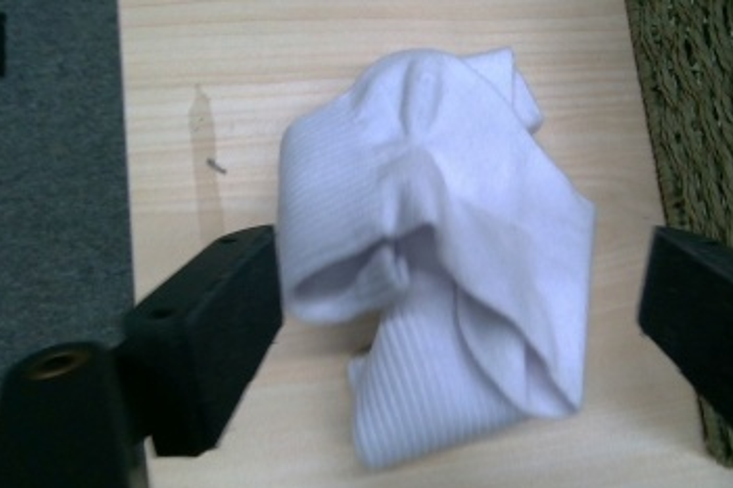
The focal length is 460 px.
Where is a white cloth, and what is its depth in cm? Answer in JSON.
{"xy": [437, 217], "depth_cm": 14.2}
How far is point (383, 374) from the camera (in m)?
0.155
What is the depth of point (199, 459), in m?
0.176
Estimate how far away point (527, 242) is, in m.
0.164
